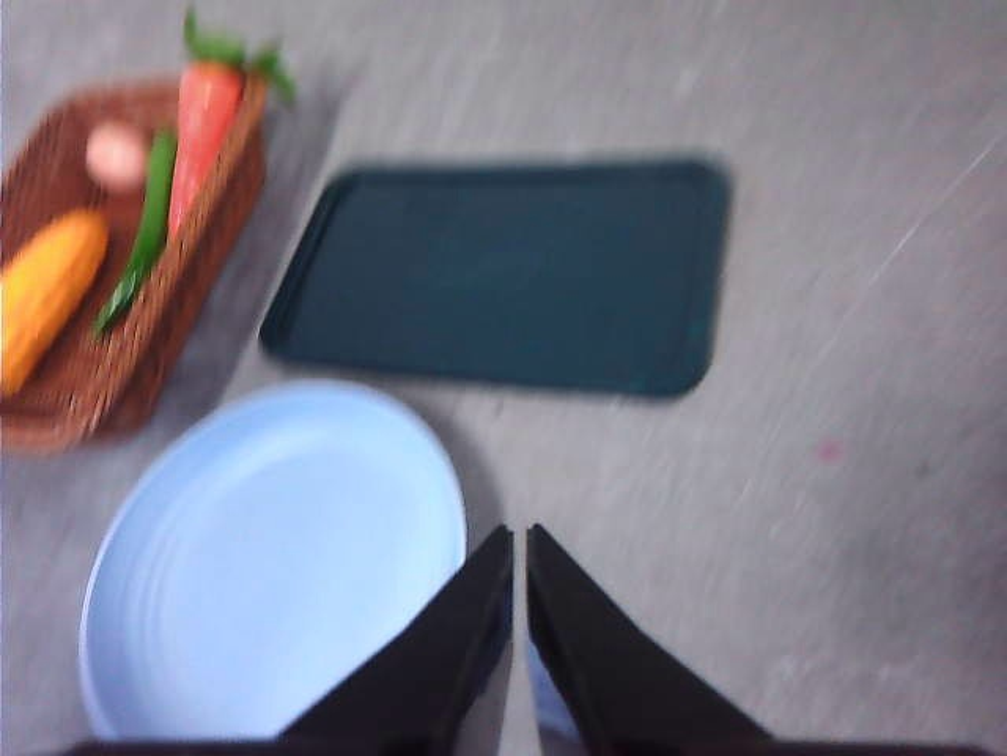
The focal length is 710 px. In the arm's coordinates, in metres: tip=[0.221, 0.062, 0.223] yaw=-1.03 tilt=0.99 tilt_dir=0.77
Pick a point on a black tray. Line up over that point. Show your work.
Black tray: pixel (504, 276)
Spot straight below the gripper: (671, 717)
Offset right in the picture ≈ -0.069 m
Offset up in the picture ≈ 0.234 m
Picture right, in the arm's axes = (cos(yaw), sin(yaw)) = (cos(-1.03), sin(-1.03)) = (0.515, -0.857)
Picture up, in the arm's axes = (-sin(yaw), cos(yaw)) = (0.857, 0.515)
Move = offset right × picture right + offset up × picture up = -0.069 × (0.515, -0.857) + 0.234 × (0.857, 0.515) = (0.165, 0.180) m
New position = tip + move = (0.221, 0.062) + (0.165, 0.180) = (0.386, 0.242) m
Length of the move = √(0.165² + 0.180²) = 0.244 m
Lined up before moving (within 0.02 m)? 0.244 ≥ 0.02, so no
